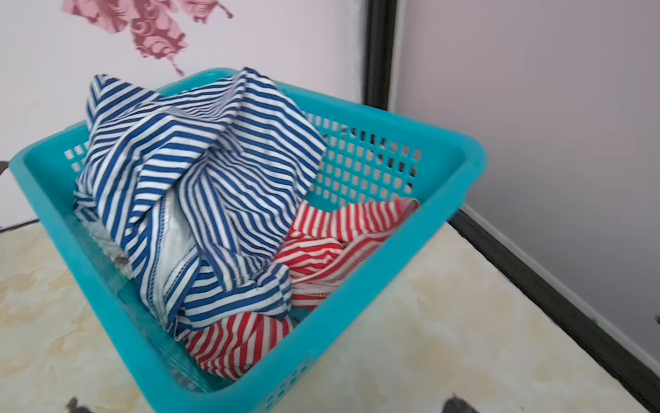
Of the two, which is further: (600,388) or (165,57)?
(165,57)

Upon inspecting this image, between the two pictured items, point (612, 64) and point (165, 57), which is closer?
point (612, 64)

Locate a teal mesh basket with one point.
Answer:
(454, 154)

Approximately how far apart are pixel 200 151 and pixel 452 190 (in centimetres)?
18.8

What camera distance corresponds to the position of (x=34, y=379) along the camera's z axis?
0.797 feet

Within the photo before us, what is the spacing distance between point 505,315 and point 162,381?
252 millimetres

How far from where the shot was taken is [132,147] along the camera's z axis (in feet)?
0.852

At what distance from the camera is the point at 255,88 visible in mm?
342

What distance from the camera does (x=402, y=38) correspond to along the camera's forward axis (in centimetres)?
48.4

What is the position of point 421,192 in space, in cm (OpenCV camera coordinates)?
(7.1, -1.0, 30.9)

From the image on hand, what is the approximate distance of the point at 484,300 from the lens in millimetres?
301

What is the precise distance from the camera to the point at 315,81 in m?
0.534

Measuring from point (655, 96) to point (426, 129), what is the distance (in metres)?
0.138

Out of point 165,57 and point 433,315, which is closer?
point 433,315

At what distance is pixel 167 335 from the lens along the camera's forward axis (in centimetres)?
23.9

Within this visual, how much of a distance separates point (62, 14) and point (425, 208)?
0.427 meters

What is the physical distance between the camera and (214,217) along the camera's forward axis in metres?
0.271

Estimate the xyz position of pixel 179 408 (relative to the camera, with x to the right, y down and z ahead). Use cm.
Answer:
(-6.2, 7.8, 13.4)
